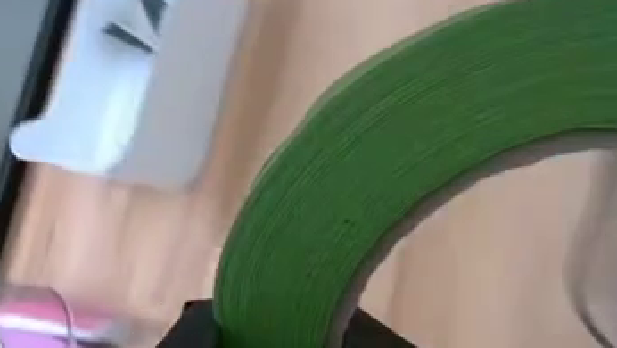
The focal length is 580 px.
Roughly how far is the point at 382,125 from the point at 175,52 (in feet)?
1.058

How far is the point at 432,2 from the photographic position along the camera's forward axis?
0.380 m

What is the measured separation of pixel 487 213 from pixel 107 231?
0.962 ft

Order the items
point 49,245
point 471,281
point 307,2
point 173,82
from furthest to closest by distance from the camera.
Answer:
point 49,245, point 307,2, point 173,82, point 471,281

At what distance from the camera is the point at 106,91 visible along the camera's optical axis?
19.40 inches

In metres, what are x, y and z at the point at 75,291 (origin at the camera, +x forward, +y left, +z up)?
(0.454, 0.194, -0.097)

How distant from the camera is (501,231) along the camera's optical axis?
1.041 ft

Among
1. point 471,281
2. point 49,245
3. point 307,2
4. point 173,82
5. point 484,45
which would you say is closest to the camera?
point 484,45

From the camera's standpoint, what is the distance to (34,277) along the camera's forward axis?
48.5 centimetres

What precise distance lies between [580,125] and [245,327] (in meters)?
0.058

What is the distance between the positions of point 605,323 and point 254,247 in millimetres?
248

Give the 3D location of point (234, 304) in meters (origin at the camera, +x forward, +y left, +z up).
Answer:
(0.091, 0.012, -0.021)

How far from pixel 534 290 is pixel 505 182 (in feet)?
0.191

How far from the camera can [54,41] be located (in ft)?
1.852

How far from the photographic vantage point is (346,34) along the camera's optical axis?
1.324 ft

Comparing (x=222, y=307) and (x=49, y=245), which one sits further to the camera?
(x=49, y=245)

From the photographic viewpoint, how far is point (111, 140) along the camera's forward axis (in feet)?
1.585

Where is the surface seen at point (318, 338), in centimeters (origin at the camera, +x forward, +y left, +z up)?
(9.2, -0.1, -2.6)

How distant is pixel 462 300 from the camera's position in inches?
12.37

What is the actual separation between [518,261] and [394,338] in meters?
0.240

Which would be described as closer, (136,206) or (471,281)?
(471,281)

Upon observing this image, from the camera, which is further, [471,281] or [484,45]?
[471,281]

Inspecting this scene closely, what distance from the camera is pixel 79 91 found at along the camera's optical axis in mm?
471
